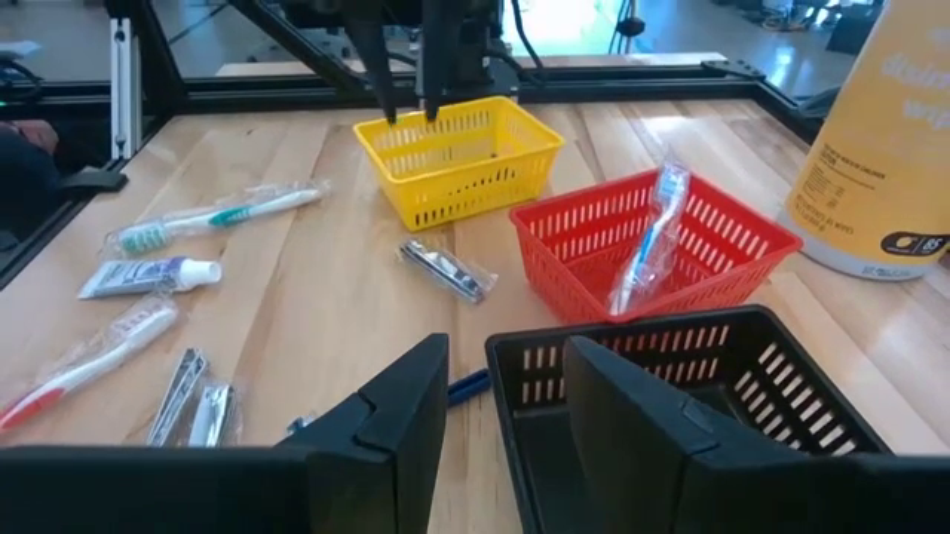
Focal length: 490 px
Would panning the wrist camera slightly left bring the white toothpaste tube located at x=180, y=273 nearer the image centre? Yes.
Suppose a robot must pull the white toothpaste tube, not push it, so it lines up with the image centre. Which side of the white toothpaste tube should the gripper hold, left or right? Right.
